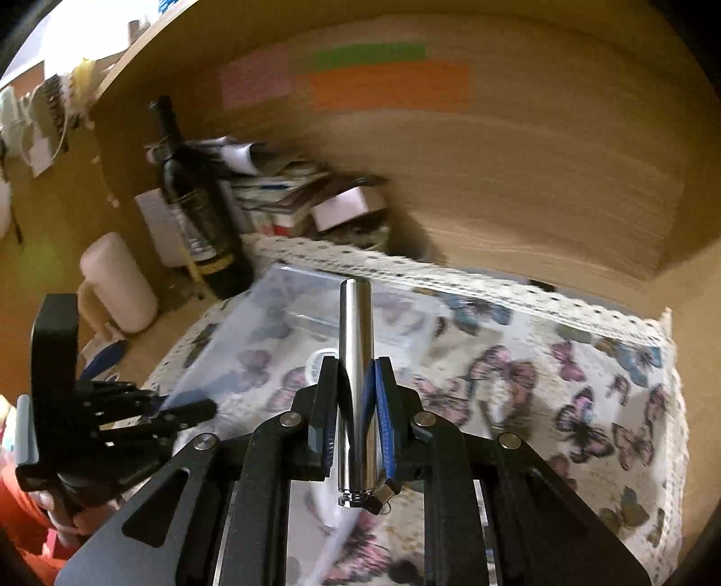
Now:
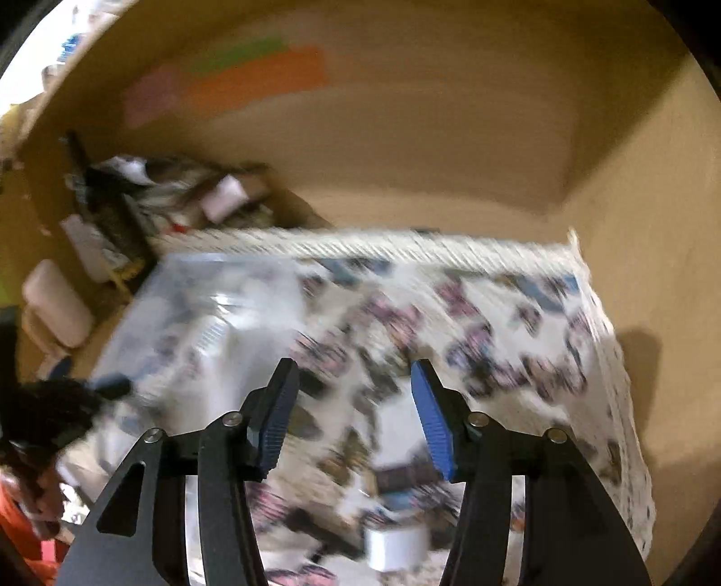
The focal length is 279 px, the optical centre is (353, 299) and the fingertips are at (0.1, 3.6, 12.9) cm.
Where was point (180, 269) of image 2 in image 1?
[281, 278]
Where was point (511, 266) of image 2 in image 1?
[610, 329]
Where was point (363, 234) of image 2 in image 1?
[482, 275]
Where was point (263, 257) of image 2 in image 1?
[377, 281]
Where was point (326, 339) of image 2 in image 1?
[445, 385]
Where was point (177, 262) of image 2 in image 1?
[279, 269]
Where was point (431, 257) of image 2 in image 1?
[544, 310]
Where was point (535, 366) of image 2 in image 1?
[620, 434]
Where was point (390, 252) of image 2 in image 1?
[508, 299]
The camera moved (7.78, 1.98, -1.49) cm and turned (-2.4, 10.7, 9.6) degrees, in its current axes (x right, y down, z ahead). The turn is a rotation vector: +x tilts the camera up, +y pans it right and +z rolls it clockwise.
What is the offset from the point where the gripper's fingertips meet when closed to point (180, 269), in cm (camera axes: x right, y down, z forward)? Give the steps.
In image 1: (281, 278)
Lens distortion: too large to triangulate
Depth ≈ 27.4 cm
Right of the camera ≈ -19.8 cm
Down from the camera ≈ -3.4 cm
From the fingertips = (right, down, depth) - fingertips = (-19.8, -3.4, 27.4) - (0.1, 3.6, 12.9) = (-19.9, -7.0, 14.5) cm
If I closed now, would that point be between the fingertips? no
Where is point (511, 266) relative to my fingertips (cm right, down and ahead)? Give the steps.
In image 1: (610, 329)
Lens distortion: too large to triangulate
Depth ≈ 29.6 cm
Right of the camera ≈ 19.0 cm
Down from the camera ≈ -4.0 cm
From the fingertips = (right, down, depth) - fingertips = (19.0, -4.0, 29.6) - (0.1, 3.6, 12.9) = (18.9, -7.6, 16.7) cm
If I closed now, would that point be between the fingertips? no
